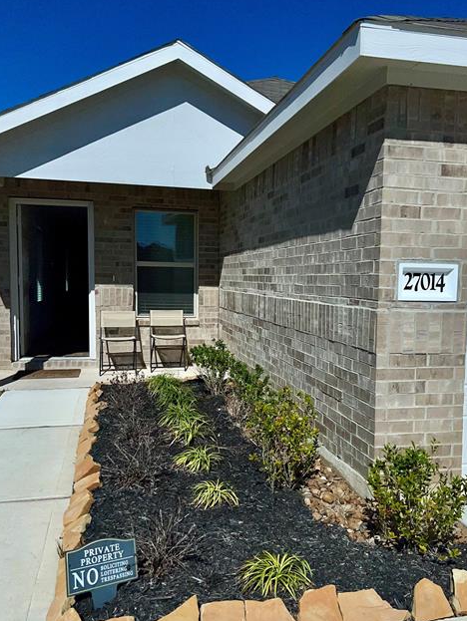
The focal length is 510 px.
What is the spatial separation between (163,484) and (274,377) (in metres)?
2.36

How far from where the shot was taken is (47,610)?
8.38 feet

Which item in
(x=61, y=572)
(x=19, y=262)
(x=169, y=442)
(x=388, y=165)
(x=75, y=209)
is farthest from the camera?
(x=75, y=209)

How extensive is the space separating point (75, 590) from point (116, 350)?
6.30m

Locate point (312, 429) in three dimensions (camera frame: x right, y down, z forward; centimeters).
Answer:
(63, 94, 397)

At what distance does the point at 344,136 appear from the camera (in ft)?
12.9

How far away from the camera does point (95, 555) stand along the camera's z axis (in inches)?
93.9

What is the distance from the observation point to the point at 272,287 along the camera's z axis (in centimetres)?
595

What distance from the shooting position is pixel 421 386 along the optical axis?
346 centimetres

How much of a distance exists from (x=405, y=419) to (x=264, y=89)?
6.97 m

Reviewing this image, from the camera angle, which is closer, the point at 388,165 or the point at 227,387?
the point at 388,165

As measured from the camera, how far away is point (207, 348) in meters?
7.71

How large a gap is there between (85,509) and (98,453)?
1060 millimetres

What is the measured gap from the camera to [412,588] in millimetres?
2565

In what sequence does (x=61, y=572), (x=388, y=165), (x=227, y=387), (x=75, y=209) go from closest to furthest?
(x=61, y=572), (x=388, y=165), (x=227, y=387), (x=75, y=209)

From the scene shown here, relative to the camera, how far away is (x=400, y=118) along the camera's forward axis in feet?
10.8

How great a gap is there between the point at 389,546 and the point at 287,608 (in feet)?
2.81

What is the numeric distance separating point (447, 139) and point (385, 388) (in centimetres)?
171

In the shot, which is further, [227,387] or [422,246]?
[227,387]

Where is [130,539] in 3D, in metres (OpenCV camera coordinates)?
(-0.52, 1.15, 2.54)

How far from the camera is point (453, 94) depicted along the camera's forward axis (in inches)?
132

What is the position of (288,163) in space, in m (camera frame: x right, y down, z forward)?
(0.58, -1.54, 5.33)

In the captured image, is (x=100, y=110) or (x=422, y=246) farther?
(x=100, y=110)
